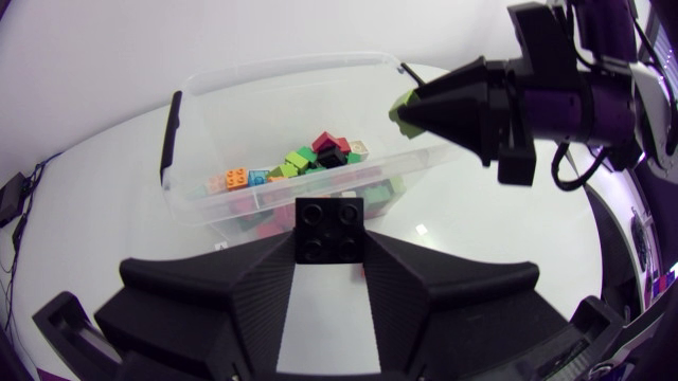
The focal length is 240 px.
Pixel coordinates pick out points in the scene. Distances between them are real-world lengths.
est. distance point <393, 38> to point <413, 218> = 52.8 centimeters
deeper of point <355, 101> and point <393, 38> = point <393, 38>
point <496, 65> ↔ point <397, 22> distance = 53.2 centimeters
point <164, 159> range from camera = 15.7 centimeters
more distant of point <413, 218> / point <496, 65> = point <413, 218>
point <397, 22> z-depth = 56.2 centimeters
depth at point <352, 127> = 37.8 centimeters
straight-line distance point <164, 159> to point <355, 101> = 26.5 centimeters
